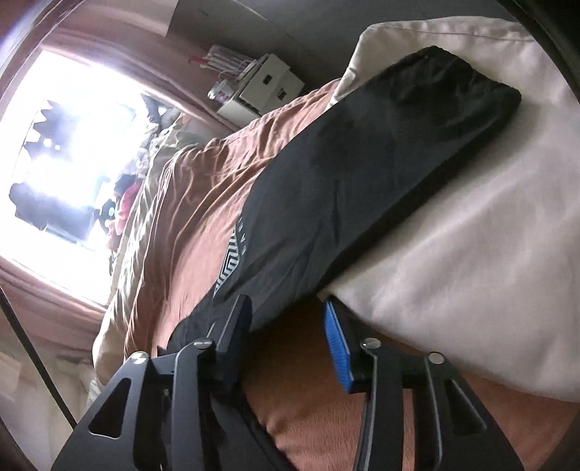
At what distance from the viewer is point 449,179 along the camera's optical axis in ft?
0.313

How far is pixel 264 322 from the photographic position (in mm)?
125

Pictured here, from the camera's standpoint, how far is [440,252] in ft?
0.280

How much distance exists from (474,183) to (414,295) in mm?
65

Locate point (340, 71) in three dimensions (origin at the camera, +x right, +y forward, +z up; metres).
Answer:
(0.306, 1.066, 1.037)

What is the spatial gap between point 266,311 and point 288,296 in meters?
0.017

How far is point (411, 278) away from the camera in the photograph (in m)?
0.093

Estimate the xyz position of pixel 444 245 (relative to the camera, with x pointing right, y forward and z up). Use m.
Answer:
(0.070, 0.084, -0.001)

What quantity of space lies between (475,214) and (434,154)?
41 mm

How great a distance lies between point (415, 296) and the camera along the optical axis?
0.091m

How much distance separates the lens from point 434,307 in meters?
0.085

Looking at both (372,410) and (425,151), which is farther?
(425,151)

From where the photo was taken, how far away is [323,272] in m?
0.115

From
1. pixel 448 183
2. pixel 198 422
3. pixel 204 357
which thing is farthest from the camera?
pixel 448 183

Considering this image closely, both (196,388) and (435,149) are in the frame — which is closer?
(196,388)

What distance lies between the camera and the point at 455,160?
3.56 inches

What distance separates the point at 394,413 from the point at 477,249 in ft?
0.248
